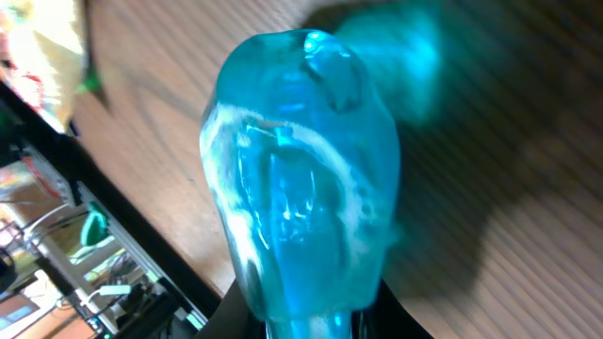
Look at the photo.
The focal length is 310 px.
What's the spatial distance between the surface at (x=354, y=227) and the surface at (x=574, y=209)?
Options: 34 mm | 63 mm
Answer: 63 mm
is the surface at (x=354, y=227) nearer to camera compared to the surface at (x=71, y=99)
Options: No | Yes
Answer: Yes
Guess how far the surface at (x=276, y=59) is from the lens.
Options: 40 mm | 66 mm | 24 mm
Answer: 66 mm
